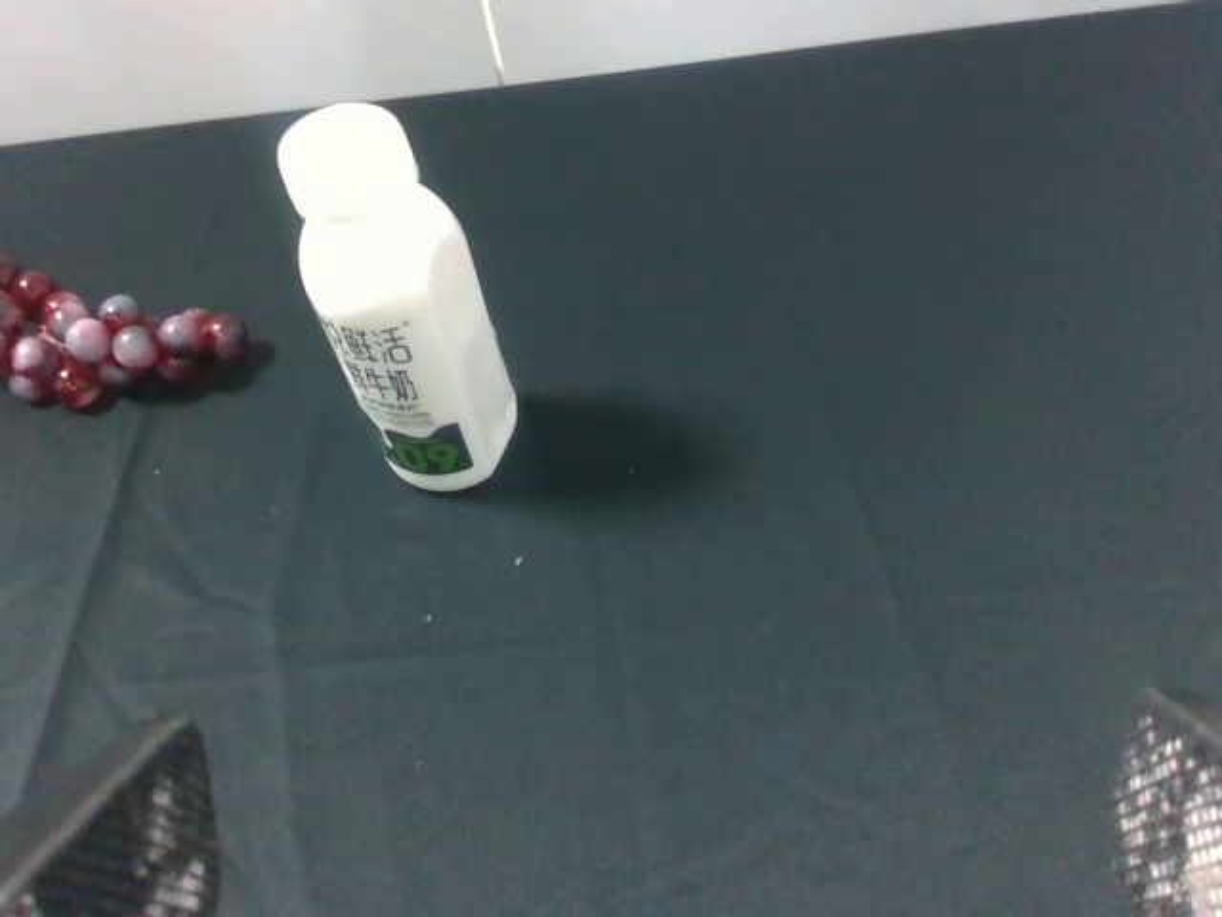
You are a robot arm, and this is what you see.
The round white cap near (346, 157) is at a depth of 372 mm.
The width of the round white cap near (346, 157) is 40 mm.
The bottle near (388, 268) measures 56 mm across.
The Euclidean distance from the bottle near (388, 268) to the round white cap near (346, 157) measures 37 mm.
